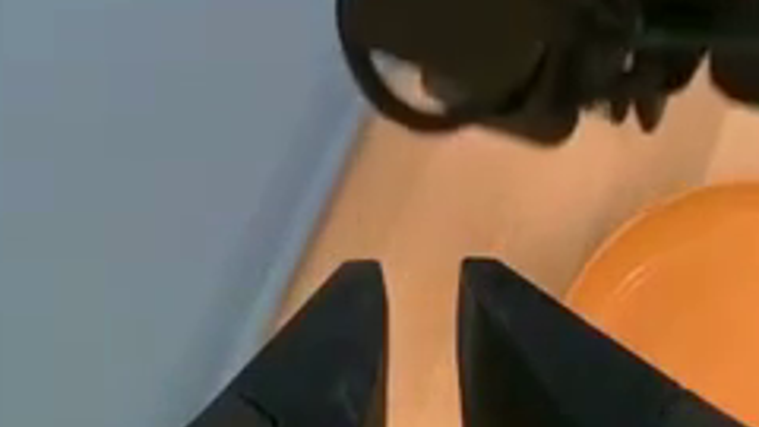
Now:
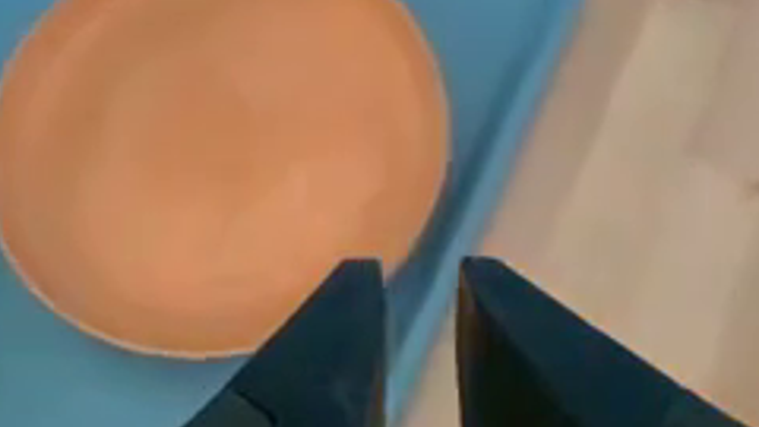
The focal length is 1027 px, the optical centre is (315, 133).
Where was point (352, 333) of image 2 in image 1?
on the gripper
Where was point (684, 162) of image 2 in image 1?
hidden
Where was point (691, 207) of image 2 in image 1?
hidden
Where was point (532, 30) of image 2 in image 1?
out of view
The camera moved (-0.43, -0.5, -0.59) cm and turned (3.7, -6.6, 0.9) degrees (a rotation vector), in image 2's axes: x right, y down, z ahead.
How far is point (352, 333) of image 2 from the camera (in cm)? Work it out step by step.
Match in image 1: it moves with the camera, so can't triangulate
Depth by eye ≈ 8.5 cm
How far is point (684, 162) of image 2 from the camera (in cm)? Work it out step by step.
Match in image 1: hidden, so can't triangulate
Depth by eye ≈ 55.2 cm
